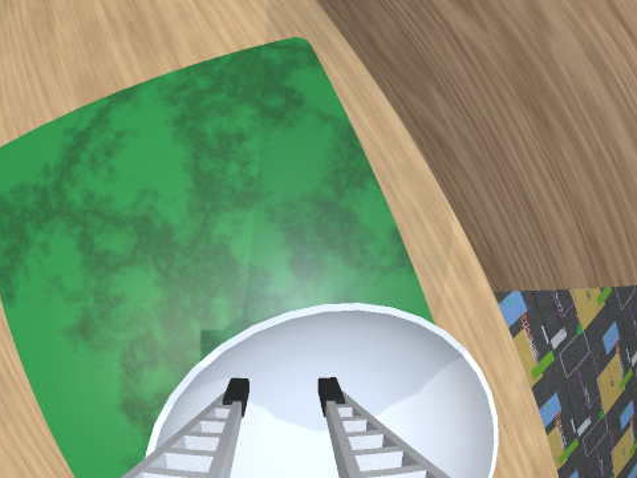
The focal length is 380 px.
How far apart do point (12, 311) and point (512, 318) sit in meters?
1.093

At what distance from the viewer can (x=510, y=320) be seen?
3.139 feet

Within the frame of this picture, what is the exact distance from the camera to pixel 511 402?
0.753 ft

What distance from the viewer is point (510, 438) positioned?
226mm

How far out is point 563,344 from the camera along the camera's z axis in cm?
99.7

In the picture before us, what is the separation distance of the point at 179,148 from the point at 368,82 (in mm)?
129

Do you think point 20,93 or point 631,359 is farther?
point 631,359

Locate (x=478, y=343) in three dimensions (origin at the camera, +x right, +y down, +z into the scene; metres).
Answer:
(0.106, 0.068, 0.229)

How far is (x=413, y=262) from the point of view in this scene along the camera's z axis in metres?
0.225

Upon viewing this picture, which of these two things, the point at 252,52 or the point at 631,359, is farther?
the point at 631,359

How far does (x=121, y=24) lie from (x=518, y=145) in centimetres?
59.4

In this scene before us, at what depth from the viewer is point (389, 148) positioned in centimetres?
23.2

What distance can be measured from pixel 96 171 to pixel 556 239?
0.676 metres

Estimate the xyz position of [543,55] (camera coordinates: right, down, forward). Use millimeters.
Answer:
(324, -257, 429)

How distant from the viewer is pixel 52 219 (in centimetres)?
17.9

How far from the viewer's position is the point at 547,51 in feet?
1.375
